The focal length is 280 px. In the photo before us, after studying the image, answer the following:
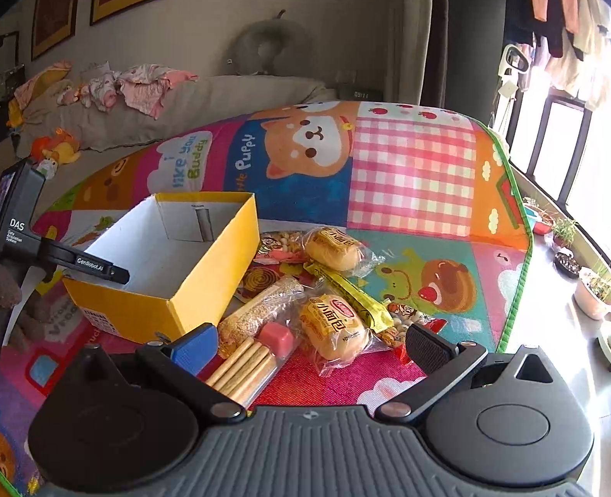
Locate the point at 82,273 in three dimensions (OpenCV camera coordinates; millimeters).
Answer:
(-234, 25, 236)

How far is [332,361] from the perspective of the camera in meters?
0.246

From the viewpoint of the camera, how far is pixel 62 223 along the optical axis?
49.2 cm

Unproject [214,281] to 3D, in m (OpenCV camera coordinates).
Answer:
(-0.085, 0.030, 0.261)

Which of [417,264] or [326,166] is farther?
[326,166]

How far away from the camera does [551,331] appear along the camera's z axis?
3.008ft

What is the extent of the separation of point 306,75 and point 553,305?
1.602 metres

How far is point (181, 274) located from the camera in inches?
13.55

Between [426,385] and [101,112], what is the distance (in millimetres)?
1646

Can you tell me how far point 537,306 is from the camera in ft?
3.421

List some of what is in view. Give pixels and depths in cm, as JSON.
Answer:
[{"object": "box", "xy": [214, 267], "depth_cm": 25.8}, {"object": "sesame bar", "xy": [261, 309], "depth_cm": 28.3}, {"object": "grey sofa", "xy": [214, 100], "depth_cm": 99.3}, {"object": "biscuit-stick pack", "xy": [245, 367], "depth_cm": 22.8}]

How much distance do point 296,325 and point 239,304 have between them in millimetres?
78

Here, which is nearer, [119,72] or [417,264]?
[417,264]

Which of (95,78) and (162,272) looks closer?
(162,272)

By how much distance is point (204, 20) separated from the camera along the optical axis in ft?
3.225

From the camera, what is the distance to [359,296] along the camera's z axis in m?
0.296

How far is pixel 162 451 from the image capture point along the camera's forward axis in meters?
0.039

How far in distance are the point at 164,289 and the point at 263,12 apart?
1250mm
